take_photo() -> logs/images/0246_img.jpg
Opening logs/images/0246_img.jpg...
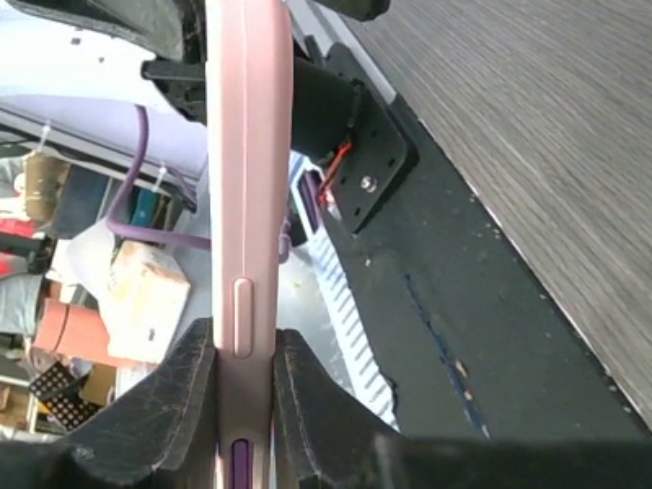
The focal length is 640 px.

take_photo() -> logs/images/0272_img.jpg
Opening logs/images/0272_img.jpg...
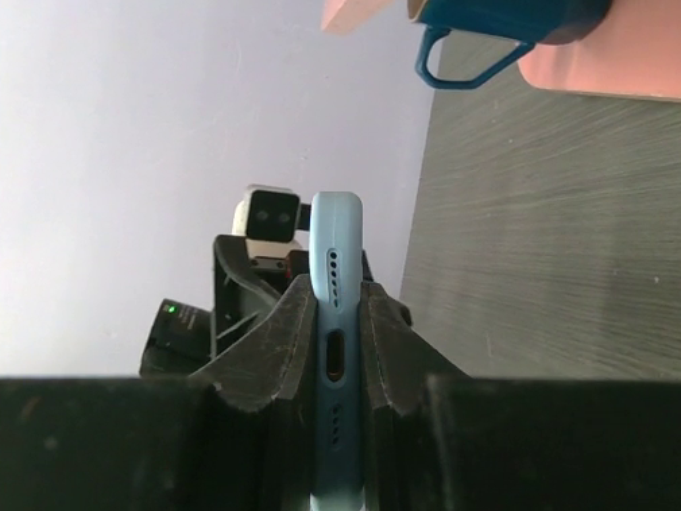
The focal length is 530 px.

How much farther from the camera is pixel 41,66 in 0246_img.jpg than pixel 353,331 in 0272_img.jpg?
31.5 cm
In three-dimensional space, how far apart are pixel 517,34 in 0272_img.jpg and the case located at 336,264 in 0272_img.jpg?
26.7 cm
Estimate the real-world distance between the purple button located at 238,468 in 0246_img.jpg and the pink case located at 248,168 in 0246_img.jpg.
6.2 cm
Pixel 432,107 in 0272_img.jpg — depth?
76.4 cm
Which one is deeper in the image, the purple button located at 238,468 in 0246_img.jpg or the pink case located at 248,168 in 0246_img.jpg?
the purple button
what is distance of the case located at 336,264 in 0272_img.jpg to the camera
12.5 cm
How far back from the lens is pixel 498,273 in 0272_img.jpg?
46.4 cm
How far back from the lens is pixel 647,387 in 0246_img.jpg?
22.9 cm
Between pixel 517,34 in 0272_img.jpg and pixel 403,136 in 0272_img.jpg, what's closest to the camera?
pixel 517,34 in 0272_img.jpg
